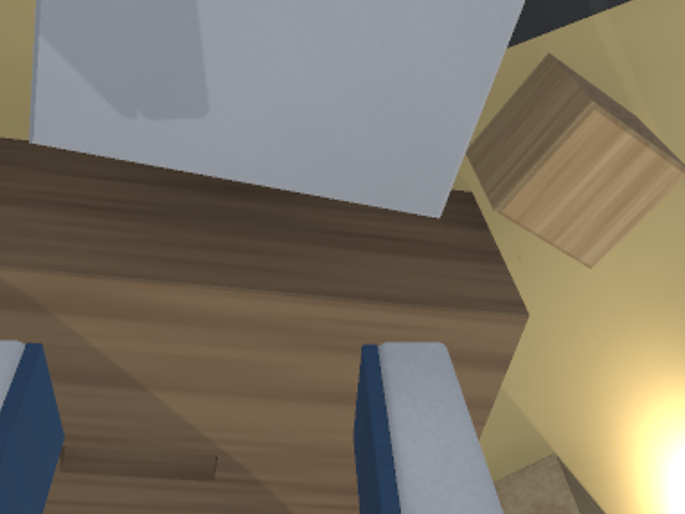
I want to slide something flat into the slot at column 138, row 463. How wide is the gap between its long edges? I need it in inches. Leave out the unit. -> 0.3
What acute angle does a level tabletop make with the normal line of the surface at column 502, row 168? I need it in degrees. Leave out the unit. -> 0
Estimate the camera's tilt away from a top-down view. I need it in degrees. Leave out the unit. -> 35
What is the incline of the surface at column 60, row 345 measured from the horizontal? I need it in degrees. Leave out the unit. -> 0
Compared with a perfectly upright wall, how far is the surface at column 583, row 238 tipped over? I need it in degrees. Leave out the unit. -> 90
